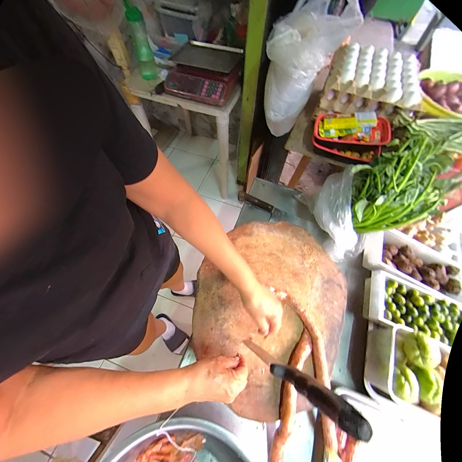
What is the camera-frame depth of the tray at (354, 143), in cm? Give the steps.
Edges: (312, 135), (390, 141)
True size parallel to the image plane ≈ 25.4 cm
Size in pixels = √((390 - 312)² + (141 - 135)²) = 78 px
Focal length ≈ 200 px
Distance = focal length · true size / size in pixels = 200 · 25.4 / 78 = 65.1 cm
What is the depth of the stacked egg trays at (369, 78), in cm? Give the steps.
Edges: (322, 91), (421, 91)
True size parallel to the image plane ≈ 33.9 cm
Size in pixels = 421 - 322 = 99 px
Distance = focal length · true size / size in pixels = 200 · 33.9 / 99 = 68.5 cm
